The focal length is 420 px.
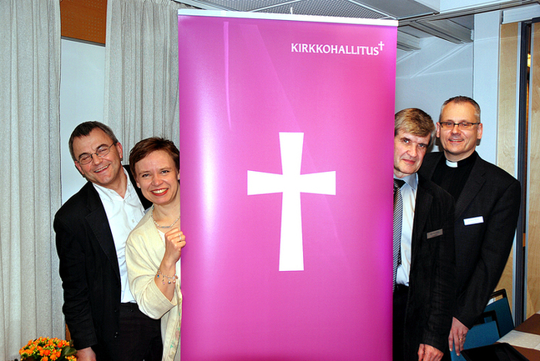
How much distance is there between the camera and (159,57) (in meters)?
2.76

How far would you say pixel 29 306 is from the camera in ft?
7.36

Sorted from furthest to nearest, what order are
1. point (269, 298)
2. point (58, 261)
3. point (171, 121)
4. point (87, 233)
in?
point (171, 121), point (58, 261), point (87, 233), point (269, 298)

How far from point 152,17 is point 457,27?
2464 millimetres

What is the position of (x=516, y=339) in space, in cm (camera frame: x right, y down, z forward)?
(117, 76, 201)

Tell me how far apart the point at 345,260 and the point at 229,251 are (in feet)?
1.40

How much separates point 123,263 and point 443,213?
153 cm

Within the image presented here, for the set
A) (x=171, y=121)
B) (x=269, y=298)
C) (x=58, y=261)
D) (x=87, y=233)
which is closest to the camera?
(x=269, y=298)

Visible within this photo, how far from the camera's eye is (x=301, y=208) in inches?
59.9

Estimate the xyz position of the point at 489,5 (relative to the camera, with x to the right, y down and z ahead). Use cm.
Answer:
(137, -109, 264)

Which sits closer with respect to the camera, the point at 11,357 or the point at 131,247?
the point at 131,247

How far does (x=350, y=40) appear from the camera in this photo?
1.53 metres

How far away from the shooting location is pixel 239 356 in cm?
152

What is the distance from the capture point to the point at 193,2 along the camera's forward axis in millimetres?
2701

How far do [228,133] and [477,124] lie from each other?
1593mm

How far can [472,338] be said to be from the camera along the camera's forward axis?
2.28 meters

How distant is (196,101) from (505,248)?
1842 mm

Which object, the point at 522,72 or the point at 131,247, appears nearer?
the point at 131,247

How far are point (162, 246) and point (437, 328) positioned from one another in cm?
127

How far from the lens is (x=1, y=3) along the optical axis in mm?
2090

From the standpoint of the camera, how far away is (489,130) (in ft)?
9.12

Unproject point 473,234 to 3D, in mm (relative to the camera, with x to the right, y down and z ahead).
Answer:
(1101, 293, 2287)

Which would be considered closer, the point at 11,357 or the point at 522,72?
the point at 11,357
